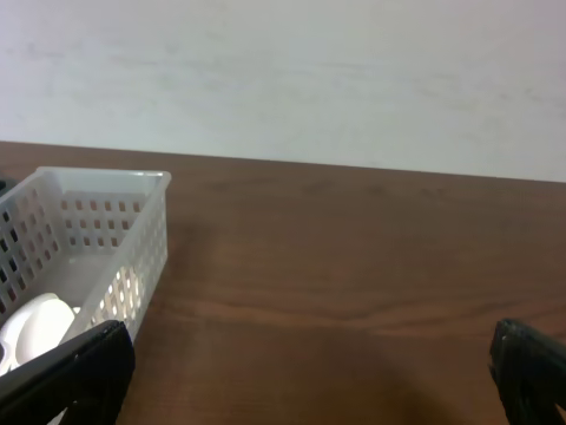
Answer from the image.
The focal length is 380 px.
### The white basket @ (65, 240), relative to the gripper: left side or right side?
Left.

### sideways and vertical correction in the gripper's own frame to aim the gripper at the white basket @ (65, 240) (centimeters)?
Left 23.6 centimeters; down 11.0 centimeters.

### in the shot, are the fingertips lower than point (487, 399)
No.

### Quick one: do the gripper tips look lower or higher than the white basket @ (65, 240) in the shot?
Lower.

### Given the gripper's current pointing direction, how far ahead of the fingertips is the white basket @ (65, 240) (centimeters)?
About 25.4 centimeters.

